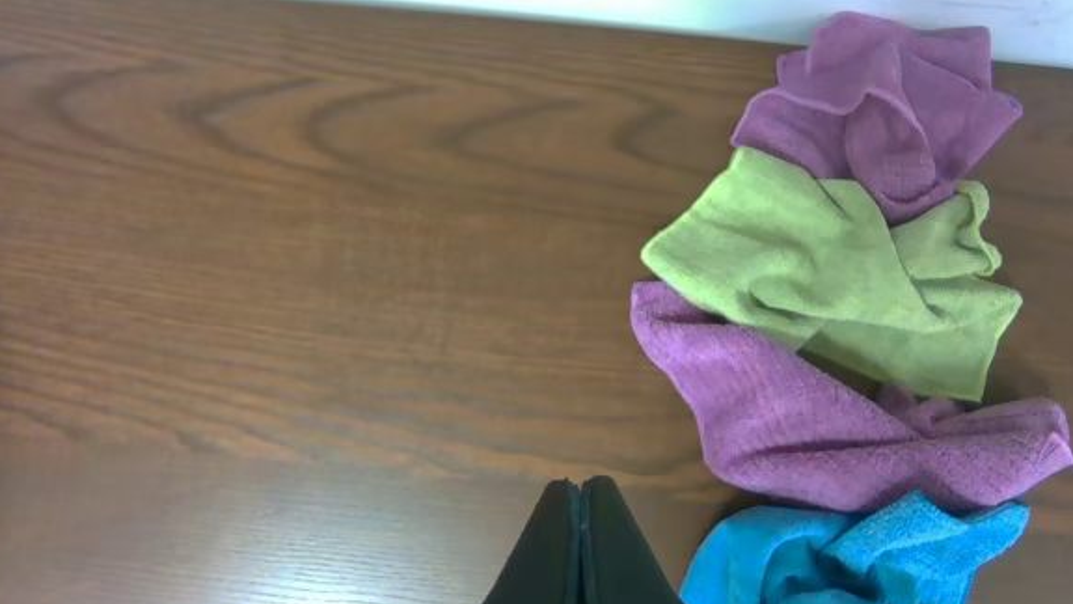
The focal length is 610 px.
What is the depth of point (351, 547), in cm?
41.3
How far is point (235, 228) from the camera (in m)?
0.448
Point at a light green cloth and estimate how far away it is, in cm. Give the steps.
Location: (783, 254)
Edge pixels: (700, 199), (1015, 313)
Span in pixels = sqrt((1015 - 700)**2 + (313 - 199)**2) = 335 px
Real span ~ 23.3 cm
Depth = focal length * real span / span in pixels = 610 * 23.3 / 335 = 42.4 cm
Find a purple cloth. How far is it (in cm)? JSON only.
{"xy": [820, 446], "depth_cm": 38.2}
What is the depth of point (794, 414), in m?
0.381
